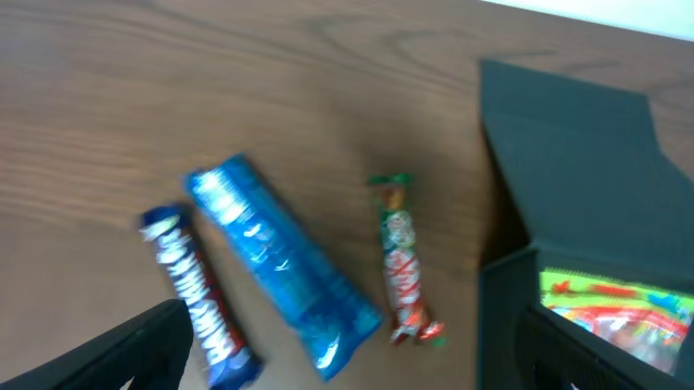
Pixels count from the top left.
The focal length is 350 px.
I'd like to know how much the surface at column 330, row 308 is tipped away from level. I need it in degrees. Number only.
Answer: 14
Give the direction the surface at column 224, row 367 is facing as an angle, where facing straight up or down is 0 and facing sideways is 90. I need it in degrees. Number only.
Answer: 12
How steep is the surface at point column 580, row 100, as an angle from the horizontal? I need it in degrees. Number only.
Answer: 1
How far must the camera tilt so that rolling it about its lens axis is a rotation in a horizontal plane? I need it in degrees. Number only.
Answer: 24
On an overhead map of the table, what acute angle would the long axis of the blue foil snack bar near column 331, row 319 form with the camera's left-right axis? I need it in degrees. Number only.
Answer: 47
